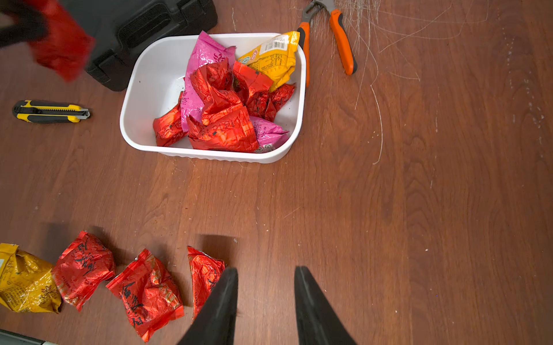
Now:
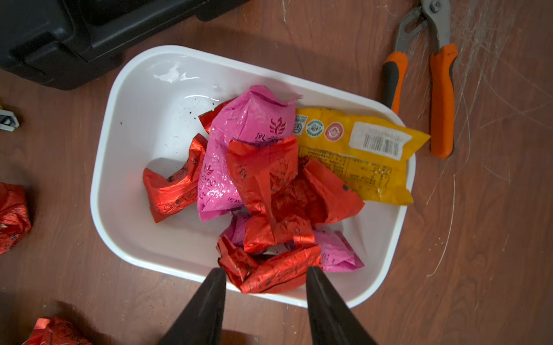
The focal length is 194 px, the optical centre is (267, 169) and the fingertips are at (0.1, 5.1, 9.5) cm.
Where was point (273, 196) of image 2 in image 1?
[215, 85]
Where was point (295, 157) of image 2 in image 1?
[224, 62]
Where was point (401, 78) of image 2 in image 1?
[307, 34]
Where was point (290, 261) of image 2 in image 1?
[227, 117]
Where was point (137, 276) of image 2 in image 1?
[147, 200]
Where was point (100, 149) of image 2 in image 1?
[127, 94]
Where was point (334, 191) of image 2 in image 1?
[250, 76]
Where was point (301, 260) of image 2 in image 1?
[234, 116]
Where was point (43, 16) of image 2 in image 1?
[109, 43]
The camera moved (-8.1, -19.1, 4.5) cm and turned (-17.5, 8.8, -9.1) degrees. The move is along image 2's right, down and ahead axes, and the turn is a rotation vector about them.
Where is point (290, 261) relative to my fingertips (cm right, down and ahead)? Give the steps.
Same point in image 1: (227, 117)
Lens distortion: small
Corrected for the turn = (227, 117) rotated by (17.5, -8.8, 9.1) degrees = (202, 31)
Disparity in y = 31 - 261 = -230 px
Pixels from centre = 31 - 169 = -138 px
Depth = (focal length * move down - pixels from centre * move ahead) / disparity = (194 * (-19.1) - (-138) * 4.5) / (-230) = (-3705.4 - (-621)) / (-230) = -3084.4 / (-230) = 13.4 cm
Right of the camera ~ 1.6 cm
Down from the camera ~ 5.9 cm
From the fingertips = (right, down, depth) - fingertips = (1.6, 5.9, 13.4) - (0.1, 5.1, 9.5) = (1.5, 0.8, 3.9) cm
Between the fingers? no
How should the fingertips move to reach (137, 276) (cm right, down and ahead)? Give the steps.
Same point in image 1: (147, 200)
Lens distortion: small
Corrected for the turn = (147, 200) rotated by (17.5, -8.8, 9.1) degrees = (100, 116)
Disparity in y = 116 - 276 = -160 px
Pixels from centre = 116 - 169 = -53 px
Depth = (focal length * move down - pixels from centre * move ahead) / disparity = (194 * (-19.1) - (-53) * 4.5) / (-160) = (-3705.4 - (-238.5)) / (-160) = -3466.9 / (-160) = 21.7 cm
Right of the camera ~ -14.6 cm
Down from the camera ~ 11.2 cm
From the fingertips = (right, down, depth) - fingertips = (-14.6, 11.2, 21.7) - (0.1, 5.1, 9.5) = (-14.7, 6.1, 12.2) cm
Between the fingers? no
